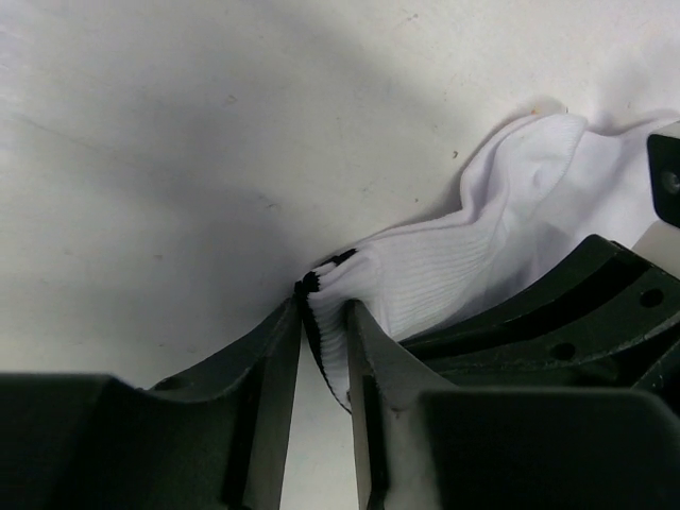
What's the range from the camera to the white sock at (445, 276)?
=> 176 millimeters.
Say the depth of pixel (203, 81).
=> 104 millimeters.
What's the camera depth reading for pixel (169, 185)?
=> 112 millimeters.
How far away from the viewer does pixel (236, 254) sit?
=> 131 millimeters.
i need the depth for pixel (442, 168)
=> 158 millimeters.
